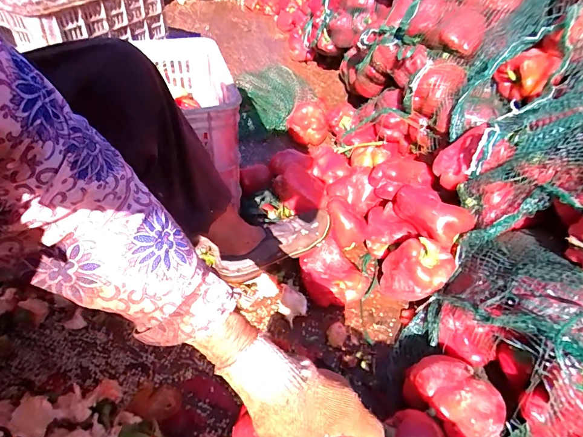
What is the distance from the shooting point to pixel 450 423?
1.533 ft

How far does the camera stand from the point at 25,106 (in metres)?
0.188

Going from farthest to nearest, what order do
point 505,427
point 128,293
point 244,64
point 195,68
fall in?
point 244,64 → point 195,68 → point 505,427 → point 128,293

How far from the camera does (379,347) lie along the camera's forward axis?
609 millimetres

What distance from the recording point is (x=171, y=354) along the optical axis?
565mm

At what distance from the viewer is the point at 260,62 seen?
54.96 inches

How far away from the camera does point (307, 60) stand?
1.408 m

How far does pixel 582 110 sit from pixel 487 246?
0.781 ft

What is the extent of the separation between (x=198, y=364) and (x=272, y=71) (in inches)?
33.11

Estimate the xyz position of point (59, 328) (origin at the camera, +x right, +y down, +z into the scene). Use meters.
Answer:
(-0.375, 0.177, 0.573)

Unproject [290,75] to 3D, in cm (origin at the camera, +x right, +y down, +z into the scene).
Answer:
(-0.5, -42.2, 105.8)

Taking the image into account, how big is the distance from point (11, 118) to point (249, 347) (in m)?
0.216

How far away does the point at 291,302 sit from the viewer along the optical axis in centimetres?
62.2

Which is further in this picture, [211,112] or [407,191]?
[407,191]

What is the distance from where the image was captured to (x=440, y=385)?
1.612 feet

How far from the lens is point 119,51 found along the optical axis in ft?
1.097

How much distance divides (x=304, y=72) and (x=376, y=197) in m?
0.835

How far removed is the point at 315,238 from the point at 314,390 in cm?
39.0

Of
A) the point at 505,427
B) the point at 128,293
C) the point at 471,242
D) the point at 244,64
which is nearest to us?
the point at 128,293

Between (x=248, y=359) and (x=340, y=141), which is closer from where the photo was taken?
(x=248, y=359)

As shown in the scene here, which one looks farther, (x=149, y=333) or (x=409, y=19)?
(x=409, y=19)

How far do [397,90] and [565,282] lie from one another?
0.571m

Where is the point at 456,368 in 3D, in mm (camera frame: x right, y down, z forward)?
(218, 199, 517)
